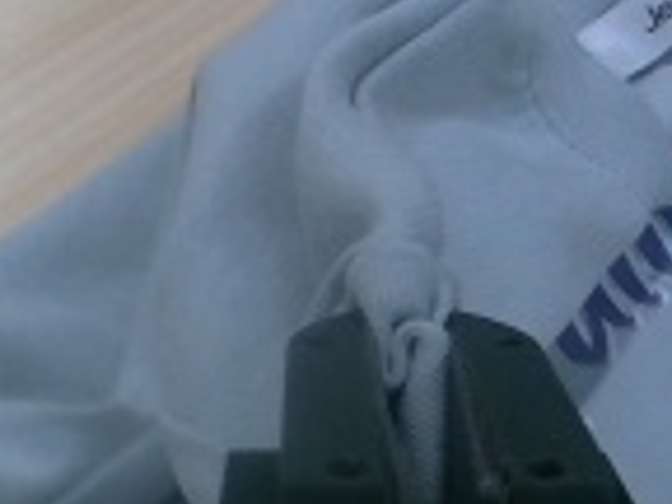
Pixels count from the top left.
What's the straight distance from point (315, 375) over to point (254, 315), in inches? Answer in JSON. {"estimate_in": 2.2}
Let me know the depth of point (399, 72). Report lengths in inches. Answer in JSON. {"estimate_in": 6.5}
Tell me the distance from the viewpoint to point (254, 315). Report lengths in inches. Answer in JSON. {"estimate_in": 5.9}
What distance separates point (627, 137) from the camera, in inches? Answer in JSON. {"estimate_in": 7.2}
